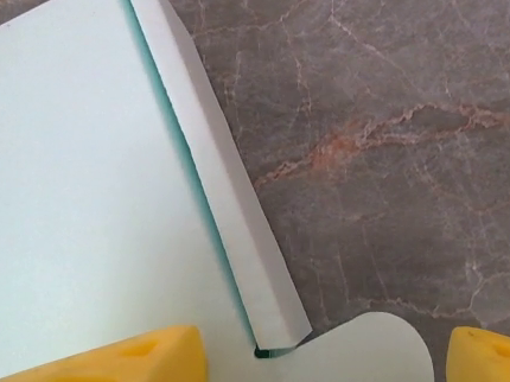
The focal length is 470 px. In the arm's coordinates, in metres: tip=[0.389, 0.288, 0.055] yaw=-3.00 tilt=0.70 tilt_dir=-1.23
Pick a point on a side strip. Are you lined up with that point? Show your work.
Side strip: pixel (218, 178)
Where the gripper would land if it went straight down: (339, 337)
Offset right in the image ≈ -0.026 m
Offset up in the image ≈ 0.037 m
Image right, in the arm's axes = (cos(yaw), sin(yaw)) = (cos(-3.00), sin(-3.00)) = (-0.990, -0.141)
Image up, in the arm's axes = (-sin(yaw), cos(yaw)) = (0.141, -0.990)
Move = offset right × image right + offset up × image up = -0.026 × (-0.990, -0.141) + 0.037 × (0.141, -0.990) = (0.031, -0.033) m
Goal = tip + move = (0.389, 0.288) + (0.031, -0.033) = (0.420, 0.255) m
Distance to move = √(0.031² + (-0.033)²) = 0.045 m
Lined up (within 0.02 m)? 0.045 ≥ 0.02, so no
